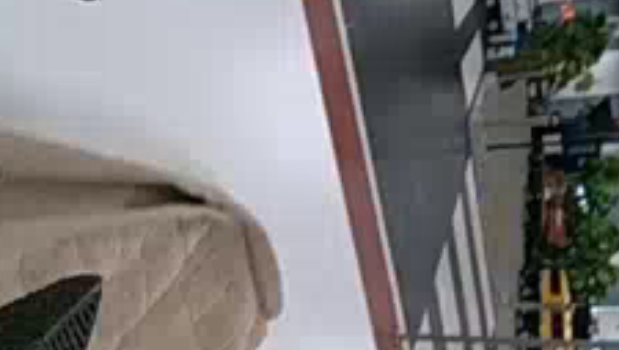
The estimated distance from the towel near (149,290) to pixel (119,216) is 5 cm.
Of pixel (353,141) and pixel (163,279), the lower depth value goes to pixel (163,279).
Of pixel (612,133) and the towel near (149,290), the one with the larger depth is pixel (612,133).
